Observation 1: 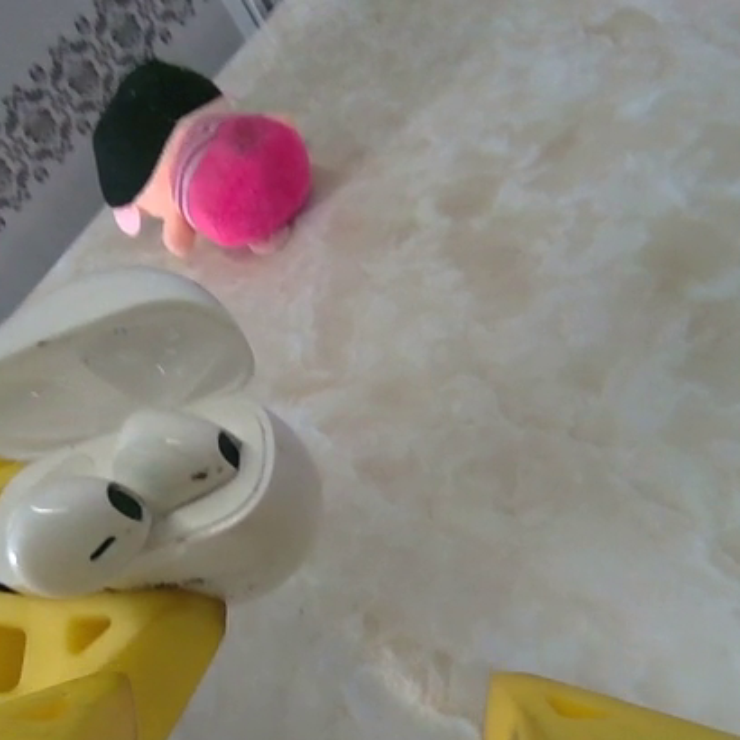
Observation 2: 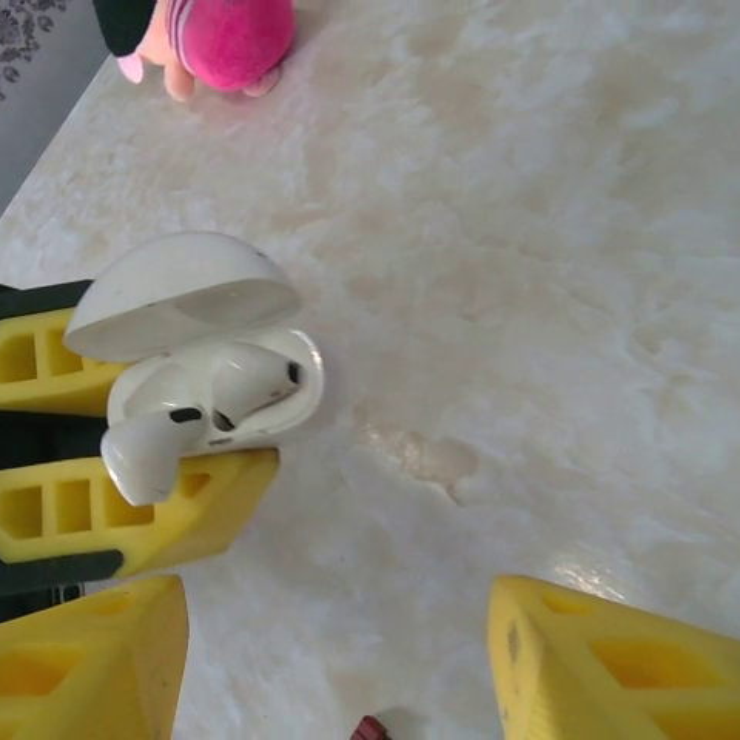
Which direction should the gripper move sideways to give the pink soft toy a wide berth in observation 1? Right
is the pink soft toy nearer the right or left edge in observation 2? Left
